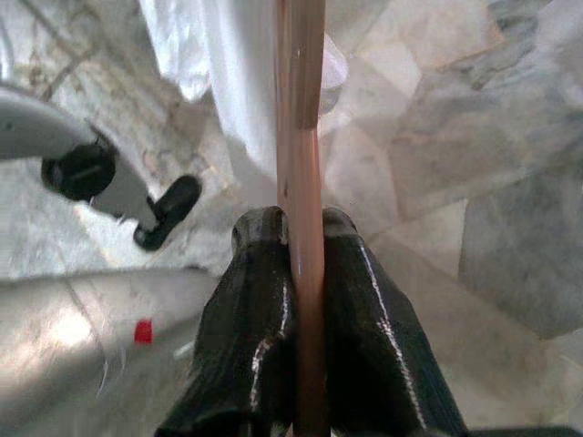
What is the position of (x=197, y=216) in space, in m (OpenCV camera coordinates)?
(-0.203, -0.001, 0.786)

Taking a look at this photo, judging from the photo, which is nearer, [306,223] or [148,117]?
[306,223]

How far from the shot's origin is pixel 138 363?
252mm

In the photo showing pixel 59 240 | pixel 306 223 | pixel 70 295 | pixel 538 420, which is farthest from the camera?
pixel 59 240

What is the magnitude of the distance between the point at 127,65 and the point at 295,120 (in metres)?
0.970

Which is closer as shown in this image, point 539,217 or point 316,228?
point 316,228

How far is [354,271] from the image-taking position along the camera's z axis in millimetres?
63

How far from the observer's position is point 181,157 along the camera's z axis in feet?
2.685

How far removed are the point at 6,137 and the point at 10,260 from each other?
61.0 centimetres

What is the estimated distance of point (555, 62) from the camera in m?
0.827

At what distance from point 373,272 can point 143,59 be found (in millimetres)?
979

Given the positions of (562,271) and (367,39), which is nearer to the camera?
(562,271)

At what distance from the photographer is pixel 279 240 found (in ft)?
0.233

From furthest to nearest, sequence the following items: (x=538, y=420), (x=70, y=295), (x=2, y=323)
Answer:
(x=538, y=420) > (x=70, y=295) > (x=2, y=323)

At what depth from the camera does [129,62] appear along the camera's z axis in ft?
2.898

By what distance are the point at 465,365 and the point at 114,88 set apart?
973mm

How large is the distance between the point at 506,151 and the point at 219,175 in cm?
62.3

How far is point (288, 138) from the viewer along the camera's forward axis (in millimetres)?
70

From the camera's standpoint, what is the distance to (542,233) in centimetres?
74.2

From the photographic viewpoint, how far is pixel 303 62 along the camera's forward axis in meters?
0.065

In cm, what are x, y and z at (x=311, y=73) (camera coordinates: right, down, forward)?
(0.3, -2.6, 6.6)

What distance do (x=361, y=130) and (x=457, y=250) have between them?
325 mm

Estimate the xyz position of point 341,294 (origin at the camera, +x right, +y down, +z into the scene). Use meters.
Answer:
(0.008, 0.013, 0.061)
